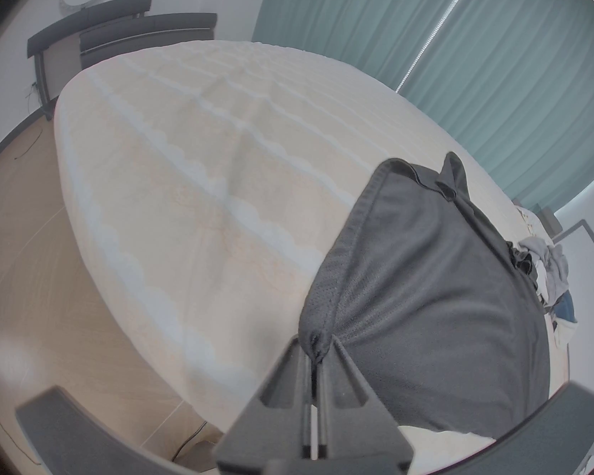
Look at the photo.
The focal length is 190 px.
how about the spot at pixel (177, 120), is it farther than 0.07 m from the camera
Return JSON.
=> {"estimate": true}
What's the camera-distance offset of the spot at pixel (268, 129) beyond the spot at pixel (169, 171) (metres)? Return JSON.
=> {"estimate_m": 0.057}
Can you tell me which is farther away, the spot at pixel (429, 134) or the spot at pixel (437, 135)? Return JSON.
=> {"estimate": "spot at pixel (437, 135)"}
Please identify which of the spot at pixel (190, 225) and the spot at pixel (193, 318) is nearest the camera. Return JSON.
=> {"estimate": "spot at pixel (193, 318)"}
